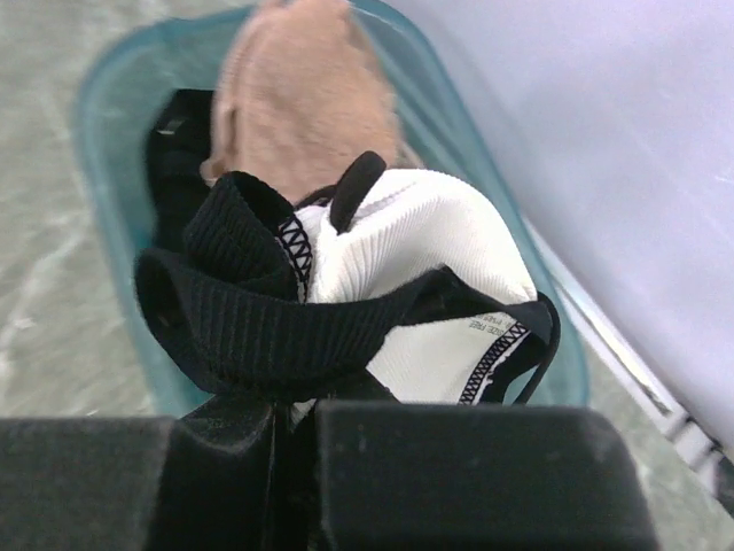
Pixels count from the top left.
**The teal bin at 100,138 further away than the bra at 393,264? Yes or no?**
yes

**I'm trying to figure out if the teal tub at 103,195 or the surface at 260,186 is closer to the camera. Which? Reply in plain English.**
The surface at 260,186 sits closer.

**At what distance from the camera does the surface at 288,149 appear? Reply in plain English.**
Depth: 32.0 centimeters.

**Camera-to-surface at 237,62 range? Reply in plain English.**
Approximately 30.2 centimeters.

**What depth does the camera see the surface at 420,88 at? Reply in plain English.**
Approximately 37.2 centimeters.

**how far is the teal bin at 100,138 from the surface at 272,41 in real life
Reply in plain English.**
Straight line: 12.2 centimeters.

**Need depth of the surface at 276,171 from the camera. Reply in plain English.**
The depth is 31.3 centimeters.

